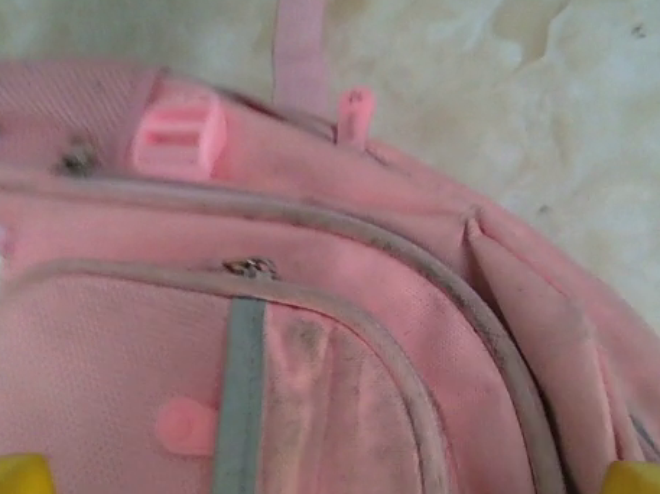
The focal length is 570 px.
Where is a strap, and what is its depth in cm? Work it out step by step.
Pixel: (299, 72)
Opposite edges: (276, 20), (323, 23)
Span in pixels = √((323 - 276)² + (23 - 20)²) = 47 px
Physical span ≈ 2.3 cm
Distance from the camera = focal length · physical span / span in pixels = 570 · 2.3 / 47 = 27.9 cm
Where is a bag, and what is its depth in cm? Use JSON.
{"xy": [143, 341], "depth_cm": 15.6}
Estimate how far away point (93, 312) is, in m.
0.16
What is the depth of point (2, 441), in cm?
15.9
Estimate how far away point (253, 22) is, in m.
0.27
